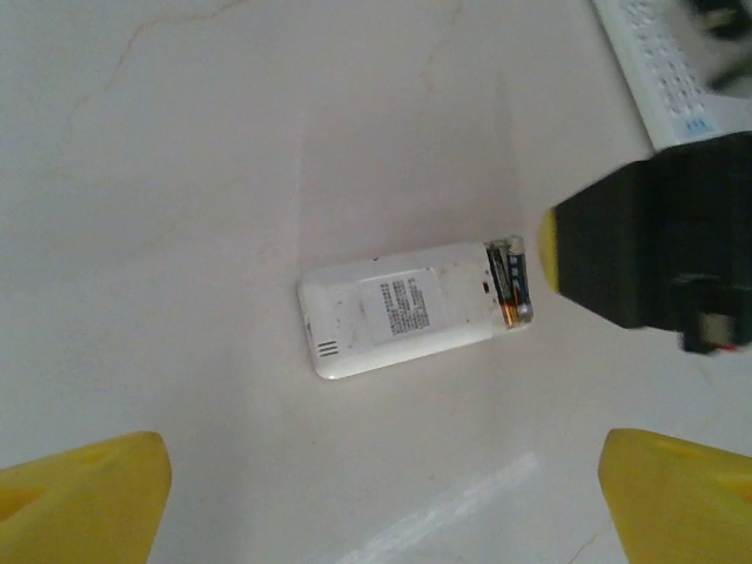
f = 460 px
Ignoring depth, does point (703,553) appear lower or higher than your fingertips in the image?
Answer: lower
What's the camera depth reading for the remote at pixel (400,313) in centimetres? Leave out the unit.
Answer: 22.3
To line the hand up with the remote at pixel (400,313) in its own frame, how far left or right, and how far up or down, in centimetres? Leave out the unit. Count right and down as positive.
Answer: [0.9, 3.8]
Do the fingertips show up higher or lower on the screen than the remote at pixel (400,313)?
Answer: lower
